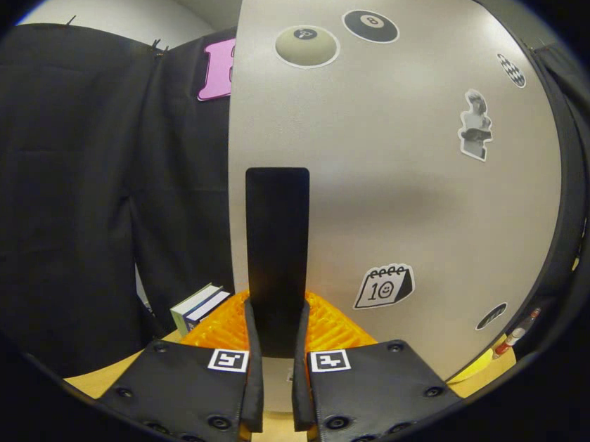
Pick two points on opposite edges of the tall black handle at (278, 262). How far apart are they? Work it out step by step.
Physical size ≈ 3.0 cm
Opposite edges: (247, 262), (306, 262)
Apparent size = 306 - 247 = 59 px
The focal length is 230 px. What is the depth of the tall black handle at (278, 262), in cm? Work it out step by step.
Distance = focal length · physical size / apparent size = 230 · 3.0 / 59 = 11.7 cm
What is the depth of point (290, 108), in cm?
13.6
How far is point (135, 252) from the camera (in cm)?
77.2
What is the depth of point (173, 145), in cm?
77.4
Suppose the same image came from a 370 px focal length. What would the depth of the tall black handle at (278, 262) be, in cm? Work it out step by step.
Distance = focal length · physical size / apparent size = 370 · 3.0 / 59 = 18.8 cm
